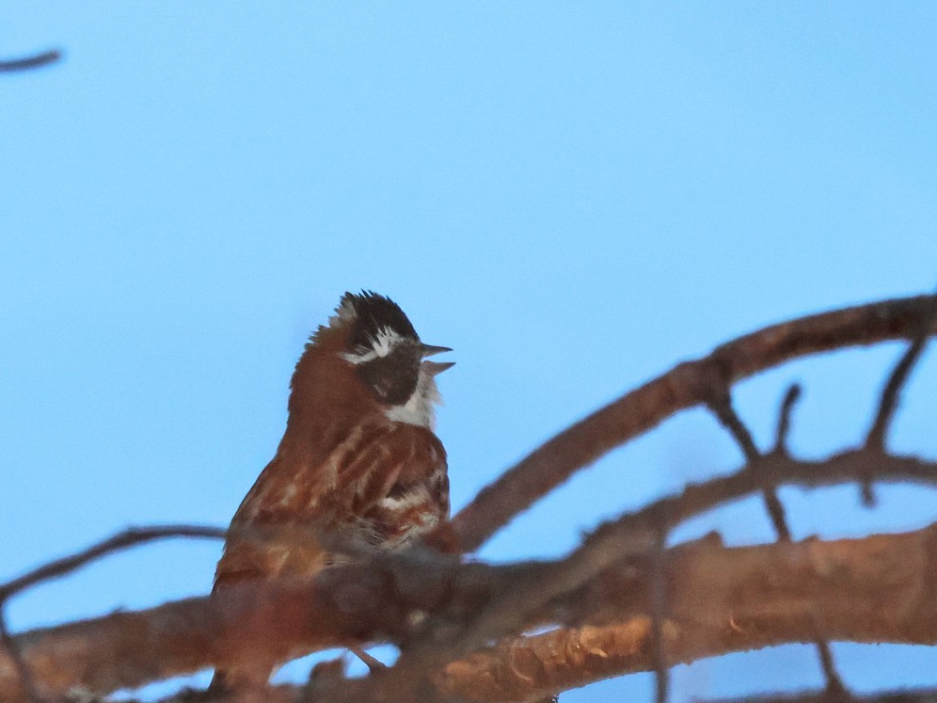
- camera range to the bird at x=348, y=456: 481 mm
